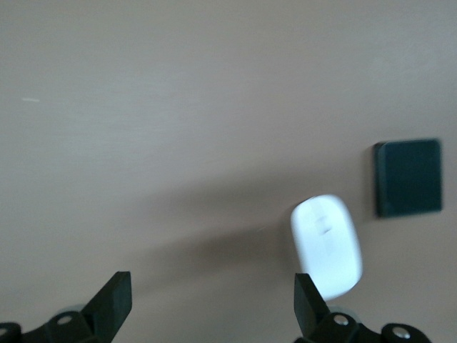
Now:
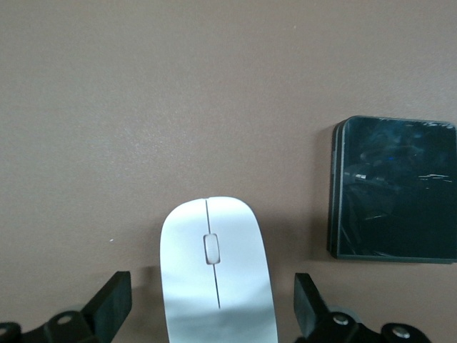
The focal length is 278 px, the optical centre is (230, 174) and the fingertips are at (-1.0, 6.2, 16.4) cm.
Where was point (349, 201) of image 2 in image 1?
[389, 188]
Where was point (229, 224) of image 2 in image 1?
[333, 210]
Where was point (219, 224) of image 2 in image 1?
[328, 211]
